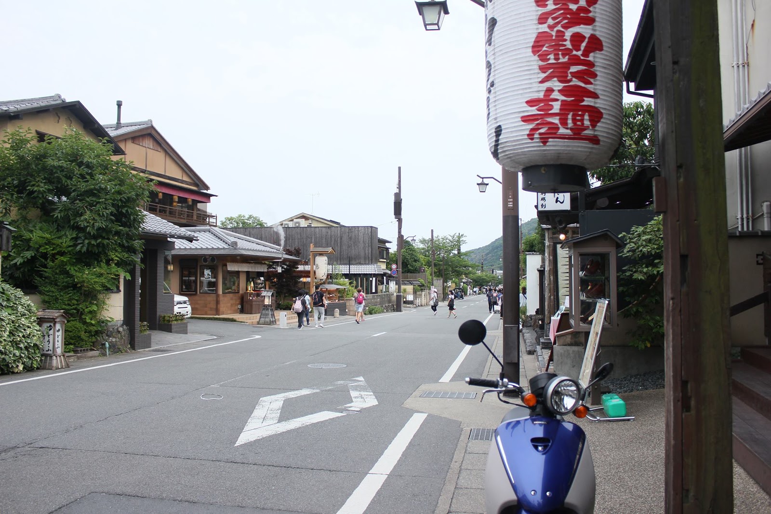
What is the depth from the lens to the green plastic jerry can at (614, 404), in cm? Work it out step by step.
Edge pixels: (602, 405), (625, 405)
True size across the line of sight ≈ 28.3 cm
Apparent size = 625 − 602 = 23 px
Focal length ≈ 610 px
Depth = focal length × true size / apparent size = 610 × 28.3 / 23 = 750.6 cm
